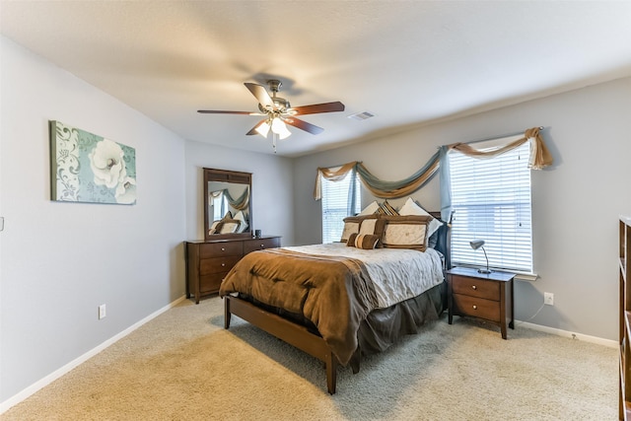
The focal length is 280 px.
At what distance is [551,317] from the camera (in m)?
2.82

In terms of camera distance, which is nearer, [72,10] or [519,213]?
[72,10]

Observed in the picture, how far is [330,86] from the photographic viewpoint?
2602mm

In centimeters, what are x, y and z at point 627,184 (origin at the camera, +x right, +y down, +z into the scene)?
(273, -22, 245)

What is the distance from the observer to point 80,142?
2.36 m

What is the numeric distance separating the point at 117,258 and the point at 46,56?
178 centimetres

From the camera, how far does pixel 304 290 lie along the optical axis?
7.27 ft

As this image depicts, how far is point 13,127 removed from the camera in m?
1.87

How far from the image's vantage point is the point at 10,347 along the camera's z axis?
5.99 feet

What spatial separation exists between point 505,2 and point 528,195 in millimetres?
2097

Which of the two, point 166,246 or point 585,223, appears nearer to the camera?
point 585,223

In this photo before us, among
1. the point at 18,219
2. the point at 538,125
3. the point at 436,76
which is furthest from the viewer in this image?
the point at 538,125

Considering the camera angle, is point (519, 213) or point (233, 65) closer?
point (233, 65)

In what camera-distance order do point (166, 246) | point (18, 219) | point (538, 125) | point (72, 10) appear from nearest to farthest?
1. point (72, 10)
2. point (18, 219)
3. point (538, 125)
4. point (166, 246)

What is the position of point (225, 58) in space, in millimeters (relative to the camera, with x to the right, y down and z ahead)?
(-672, -1131, 2086)

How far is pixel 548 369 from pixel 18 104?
14.1ft

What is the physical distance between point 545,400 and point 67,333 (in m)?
3.50

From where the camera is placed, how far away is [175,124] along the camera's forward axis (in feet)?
11.9

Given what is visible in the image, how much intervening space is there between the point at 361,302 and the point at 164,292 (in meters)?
2.80

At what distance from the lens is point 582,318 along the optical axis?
8.71 ft

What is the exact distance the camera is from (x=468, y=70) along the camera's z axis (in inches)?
92.0

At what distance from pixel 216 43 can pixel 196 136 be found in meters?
2.50

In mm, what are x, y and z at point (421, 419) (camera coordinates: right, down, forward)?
(630, 1242, 1664)
